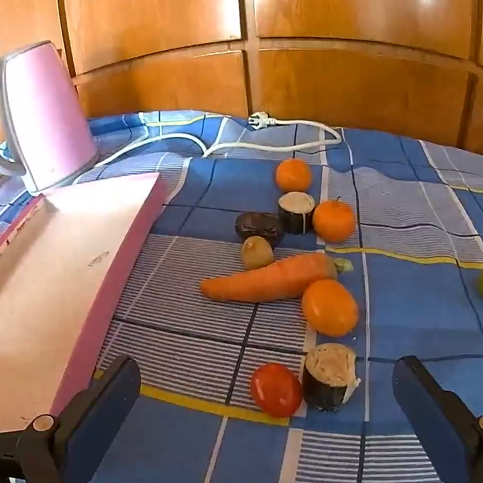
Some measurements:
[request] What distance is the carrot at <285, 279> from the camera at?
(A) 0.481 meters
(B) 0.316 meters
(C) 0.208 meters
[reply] C
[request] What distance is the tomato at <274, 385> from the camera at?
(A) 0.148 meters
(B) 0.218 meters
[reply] A
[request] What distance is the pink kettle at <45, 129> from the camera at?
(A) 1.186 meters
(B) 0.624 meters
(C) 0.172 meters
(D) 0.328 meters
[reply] D
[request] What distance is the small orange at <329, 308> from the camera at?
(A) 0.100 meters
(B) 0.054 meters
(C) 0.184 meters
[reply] C
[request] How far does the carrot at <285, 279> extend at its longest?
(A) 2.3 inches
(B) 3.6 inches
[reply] B
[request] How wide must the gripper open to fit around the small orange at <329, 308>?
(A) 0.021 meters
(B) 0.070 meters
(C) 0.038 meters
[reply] C
